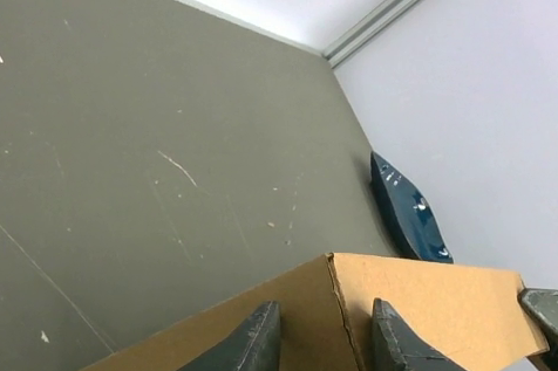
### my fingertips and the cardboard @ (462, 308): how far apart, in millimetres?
97 millimetres away.

